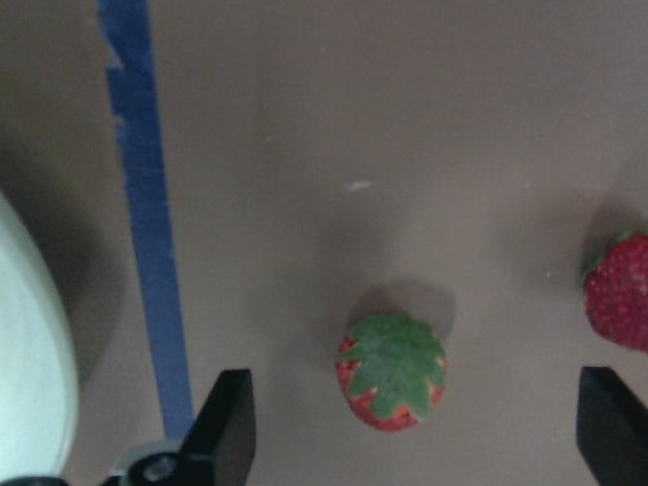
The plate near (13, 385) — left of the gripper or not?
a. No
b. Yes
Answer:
b.
